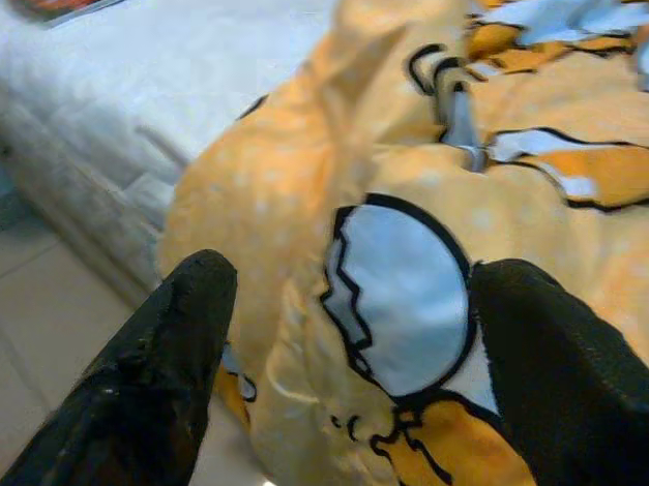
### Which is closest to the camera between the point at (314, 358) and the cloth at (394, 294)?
the cloth at (394, 294)

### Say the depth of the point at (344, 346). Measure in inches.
9.5 in

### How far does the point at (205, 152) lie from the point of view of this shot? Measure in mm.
346 mm

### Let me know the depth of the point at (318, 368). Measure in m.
0.263 m

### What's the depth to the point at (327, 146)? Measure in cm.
30.7 cm

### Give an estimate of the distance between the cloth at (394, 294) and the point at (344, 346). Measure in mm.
58 mm

